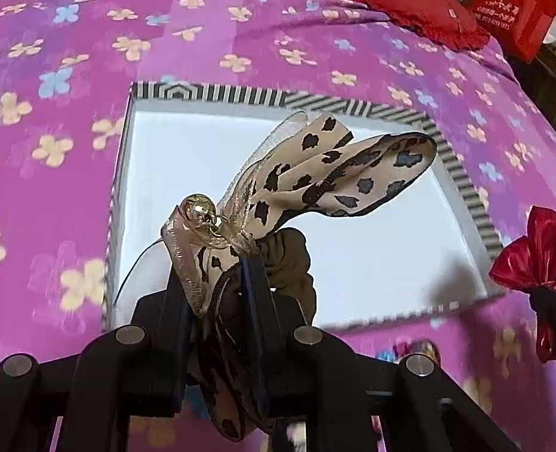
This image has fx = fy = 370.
The z-distance from the camera to point (459, 269) is 32cm.
From where the picture was taken, point (364, 243) is about 31cm away.
Going straight from point (68, 242) to point (408, 231) covers 29cm.
Point (408, 231) is at a depth of 33cm.
The distance between the lens and point (68, 242) is 24cm.
